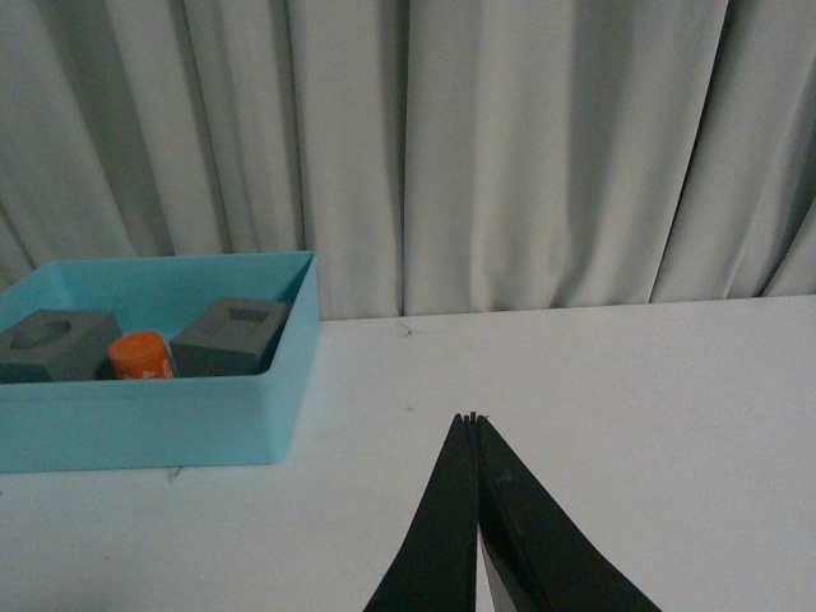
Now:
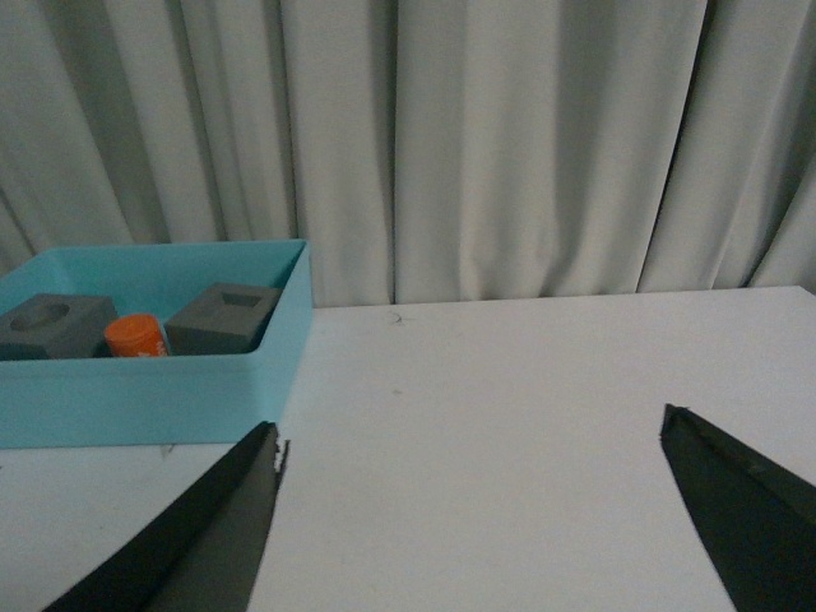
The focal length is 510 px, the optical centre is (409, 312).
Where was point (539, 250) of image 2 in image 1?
[552, 260]
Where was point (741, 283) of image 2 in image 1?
[756, 292]
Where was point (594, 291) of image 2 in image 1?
[607, 301]
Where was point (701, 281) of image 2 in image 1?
[716, 290]
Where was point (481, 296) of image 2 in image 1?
[491, 307]
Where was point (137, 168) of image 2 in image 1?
[139, 179]
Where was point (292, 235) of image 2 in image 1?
[299, 245]
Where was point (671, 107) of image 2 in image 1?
[689, 114]
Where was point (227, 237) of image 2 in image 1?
[232, 248]
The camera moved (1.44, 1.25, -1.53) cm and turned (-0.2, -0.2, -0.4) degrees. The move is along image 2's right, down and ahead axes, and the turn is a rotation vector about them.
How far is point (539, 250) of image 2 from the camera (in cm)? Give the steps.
In image 1: (552, 260)
Lens distortion: small
Corrected for the turn = (552, 260) rotated by (0.2, 0.2, 0.4) degrees = (554, 259)
Shift in x = 554 - 539 = 15 px
Pixels from centre = 554 - 409 = 145 px
Depth = (focal length * move right - pixels from centre * move ahead) / shift = (510 * 1.44 - 145 * (-1.53)) / 15 = (734.4 - (-221.85)) / 15 = 956.25 / 15 = 63.8 cm
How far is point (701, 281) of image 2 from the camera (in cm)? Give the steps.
In image 1: (716, 290)
Lens distortion: small
Corrected for the turn = (716, 290) rotated by (0.2, 0.2, 0.4) degrees = (719, 290)
Shift in x = 719 - 701 = 18 px
Pixels from centre = 719 - 409 = 310 px
Depth = (focal length * move right - pixels from centre * move ahead) / shift = (510 * 1.44 - 310 * (-1.53)) / 18 = (734.4 - (-474.3)) / 18 = 1208.7 / 18 = 67.2 cm
